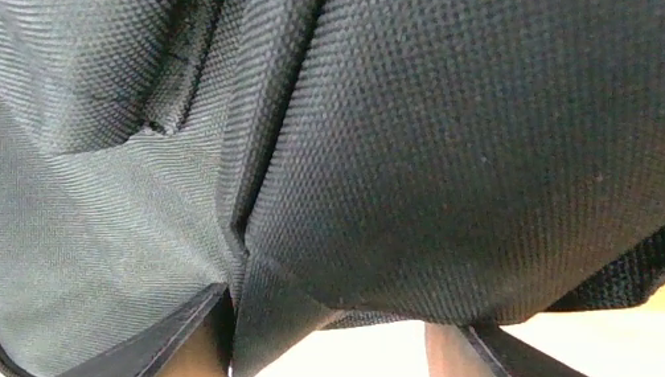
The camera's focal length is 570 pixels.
- Locate the bag fabric with one point. (Use "missing" if it's out of view.)
- column 513, row 118
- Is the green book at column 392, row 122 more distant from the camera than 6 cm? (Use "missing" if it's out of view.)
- missing
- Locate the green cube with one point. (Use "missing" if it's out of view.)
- missing
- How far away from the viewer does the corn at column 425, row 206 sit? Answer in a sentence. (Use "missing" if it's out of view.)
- missing
